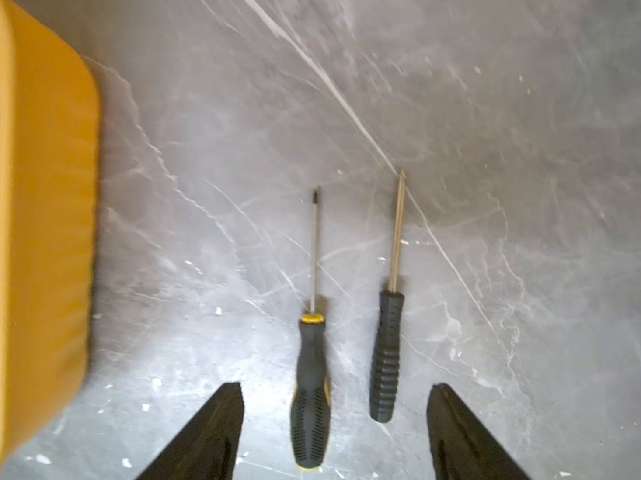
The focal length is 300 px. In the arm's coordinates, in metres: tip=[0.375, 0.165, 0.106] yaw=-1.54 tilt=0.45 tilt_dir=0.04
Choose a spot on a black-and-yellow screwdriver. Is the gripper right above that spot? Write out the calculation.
Black-and-yellow screwdriver: pixel (310, 398)
Where the gripper would land: (326, 311)
Error right in the picture ~ -0.009 m
Error up in the picture ~ -0.043 m
Picture right, in the arm's axes = (cos(yaw), sin(yaw)) = (cos(-1.54), sin(-1.54)) = (0.031, -1.000)
Picture up, in the arm's axes = (-sin(yaw), cos(yaw)) = (1.000, 0.031)
Move = error right * picture right + error up * picture up = -0.009 * (0.031, -1.000) + (-0.043) * (1.000, 0.031) = (-0.043, 0.008) m
New position = tip + move = (0.375, 0.165) + (-0.043, 0.008) = (0.332, 0.173) m
Length of the move = sqrt((-0.043)**2 + 0.008**2) = 0.044 m
Lined up (within 0.02 m)? 0.044 >= 0.02, so no
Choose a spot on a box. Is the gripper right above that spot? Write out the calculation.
Box: pixel (51, 195)
Where the gripper would land: (326, 311)
Error right in the picture ~ -0.136 m
Error up in the picture ~ 0.065 m
Picture right, in the arm's axes = (cos(yaw), sin(yaw)) = (cos(-1.54), sin(-1.54)) = (0.031, -1.000)
Picture up, in the arm's axes = (-sin(yaw), cos(yaw)) = (1.000, 0.031)
Move = error right * picture right + error up * picture up = -0.136 * (0.031, -1.000) + 0.065 * (1.000, 0.031) = (0.061, 0.138) m
New position = tip + move = (0.375, 0.165) + (0.061, 0.138) = (0.436, 0.303) m
Length of the move = sqrt(0.061**2 + 0.138**2) = 0.151 m
Lined up (within 0.02 m)? 0.151 >= 0.02, so no
